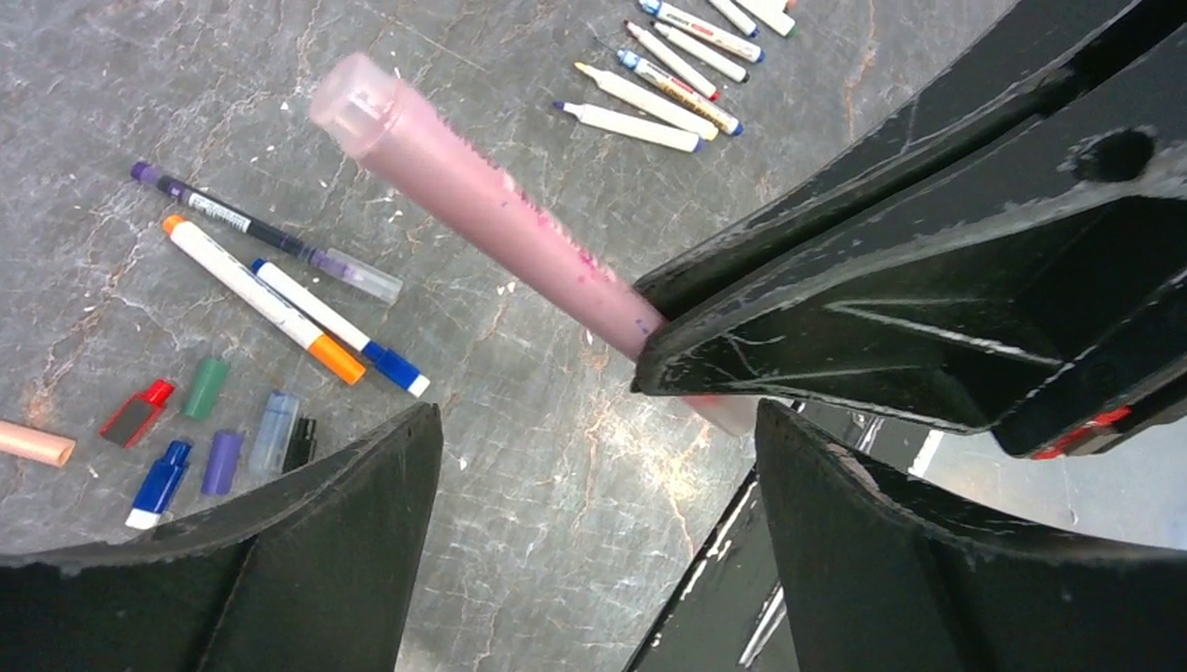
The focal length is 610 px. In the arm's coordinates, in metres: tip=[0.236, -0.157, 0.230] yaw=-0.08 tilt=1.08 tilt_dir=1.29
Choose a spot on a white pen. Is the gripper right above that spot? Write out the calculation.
White pen: at (599, 118)
Going straight down, the gripper lands at: (465, 427)
Error right in the picture: about 0.082 m
Error up in the picture: about 0.206 m
Picture right, in the arm's axes = (cos(yaw), sin(yaw)) = (cos(-0.08), sin(-0.08)) = (0.997, -0.080)
Picture up, in the arm's axes = (-sin(yaw), cos(yaw)) = (0.080, 0.997)
Move = error right * picture right + error up * picture up = 0.082 * (0.997, -0.080) + 0.206 * (0.080, 0.997) = (0.098, 0.199) m
Goal = tip + move = (0.236, -0.157) + (0.098, 0.199) = (0.334, 0.042) m
Distance to move = sqrt(0.098^2 + 0.199^2) = 0.222 m
Lined up (within 0.02 m)? 0.222 >= 0.02, so no
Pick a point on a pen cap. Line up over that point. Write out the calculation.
Pen cap: at (228, 440)
Going straight down, the gripper lands at: (465, 427)
Error right in the picture: about -0.119 m
Error up in the picture: about -0.007 m
Picture right, in the arm's axes = (cos(yaw), sin(yaw)) = (cos(-0.08), sin(-0.08)) = (0.997, -0.080)
Picture up, in the arm's axes = (-sin(yaw), cos(yaw)) = (0.080, 0.997)
Move = error right * picture right + error up * picture up = -0.119 * (0.997, -0.080) + (-0.007) * (0.080, 0.997) = (-0.119, 0.003) m
Goal = tip + move = (0.236, -0.157) + (-0.119, 0.003) = (0.117, -0.154) m
Distance to move = sqrt((-0.119)^2 + 0.003^2) = 0.119 m
Lined up before the move (within 0.02 m)? 0.119 >= 0.02, so no
